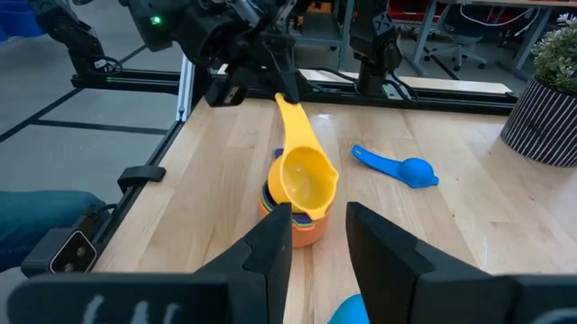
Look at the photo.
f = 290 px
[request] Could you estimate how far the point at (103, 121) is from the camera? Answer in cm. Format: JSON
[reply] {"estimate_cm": 213.8}
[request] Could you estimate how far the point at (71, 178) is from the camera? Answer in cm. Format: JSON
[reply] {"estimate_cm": 163.9}
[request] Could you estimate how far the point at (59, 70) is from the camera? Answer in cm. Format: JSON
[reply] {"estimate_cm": 284.7}
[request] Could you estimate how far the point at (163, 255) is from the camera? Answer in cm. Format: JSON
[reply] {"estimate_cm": 31.5}
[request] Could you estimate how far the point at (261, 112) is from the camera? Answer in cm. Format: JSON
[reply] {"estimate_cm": 57.2}
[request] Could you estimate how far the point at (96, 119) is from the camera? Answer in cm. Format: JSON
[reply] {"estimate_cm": 215.7}
